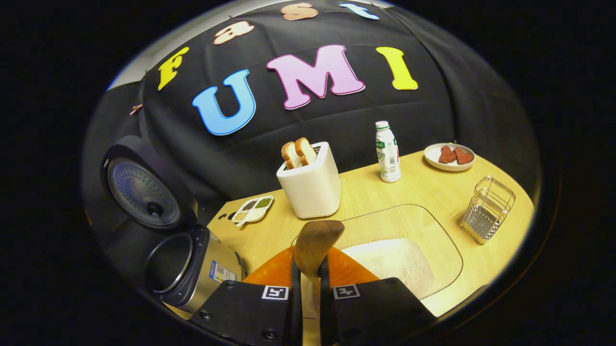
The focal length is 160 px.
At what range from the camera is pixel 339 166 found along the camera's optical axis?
0.709 meters

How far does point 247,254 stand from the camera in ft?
1.127

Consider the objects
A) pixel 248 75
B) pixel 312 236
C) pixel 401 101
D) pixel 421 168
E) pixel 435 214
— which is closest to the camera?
pixel 312 236

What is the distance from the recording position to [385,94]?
1.814 ft

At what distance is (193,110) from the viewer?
1.737 ft

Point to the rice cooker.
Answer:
[192, 269]

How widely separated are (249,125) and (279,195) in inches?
14.64

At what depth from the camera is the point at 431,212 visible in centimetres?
26.7

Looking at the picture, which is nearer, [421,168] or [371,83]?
[421,168]

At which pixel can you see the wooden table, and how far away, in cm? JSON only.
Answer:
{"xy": [423, 187], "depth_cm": 35.5}

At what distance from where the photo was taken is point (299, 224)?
0.415 metres

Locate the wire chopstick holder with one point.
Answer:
[487, 209]

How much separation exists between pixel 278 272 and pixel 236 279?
0.619ft

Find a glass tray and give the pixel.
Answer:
[433,226]

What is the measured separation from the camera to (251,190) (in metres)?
0.742

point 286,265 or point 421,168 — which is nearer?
point 286,265

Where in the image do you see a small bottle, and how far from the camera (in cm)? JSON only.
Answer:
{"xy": [387, 151], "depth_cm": 39.5}

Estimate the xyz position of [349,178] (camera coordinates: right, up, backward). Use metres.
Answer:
(0.149, -0.007, -0.574)

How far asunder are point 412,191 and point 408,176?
0.299 feet

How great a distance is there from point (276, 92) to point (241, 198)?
2.000 feet

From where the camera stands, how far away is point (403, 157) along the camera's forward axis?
0.568 meters

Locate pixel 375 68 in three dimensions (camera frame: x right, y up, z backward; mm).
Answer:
(297, 566, -494)

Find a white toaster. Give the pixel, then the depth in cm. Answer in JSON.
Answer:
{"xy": [310, 185], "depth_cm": 36.2}
